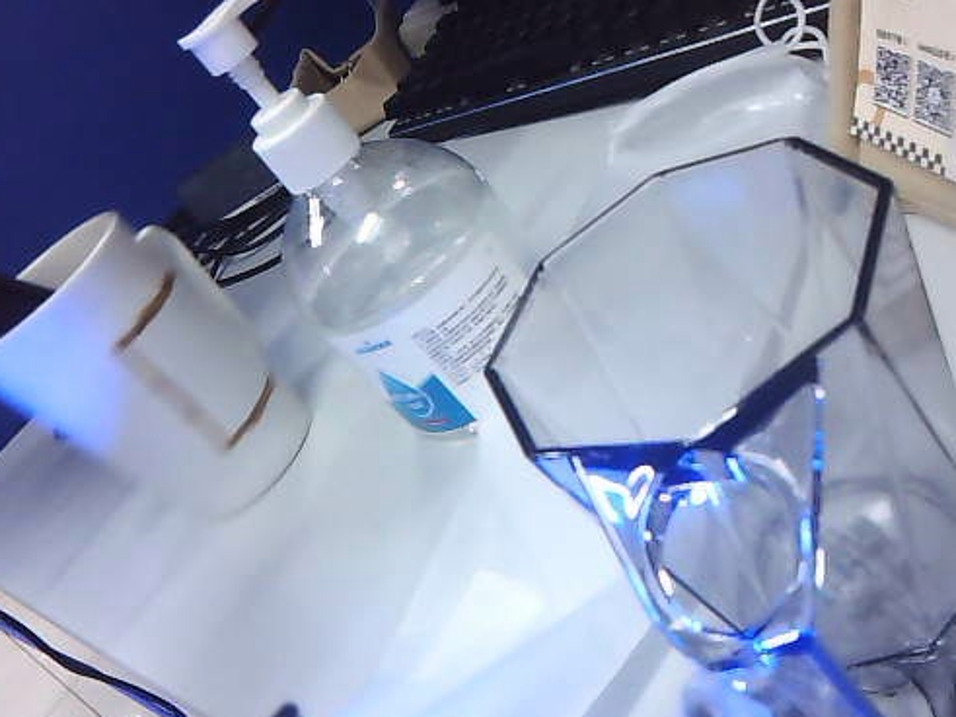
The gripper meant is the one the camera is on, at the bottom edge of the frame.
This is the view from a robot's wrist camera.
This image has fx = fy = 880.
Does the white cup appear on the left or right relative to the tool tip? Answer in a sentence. The lateral correction needed for the white cup is to the left.
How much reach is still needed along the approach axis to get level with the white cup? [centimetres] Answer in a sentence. Along where the gripper points, the separation between its tips and the white cup is 23.4 cm.
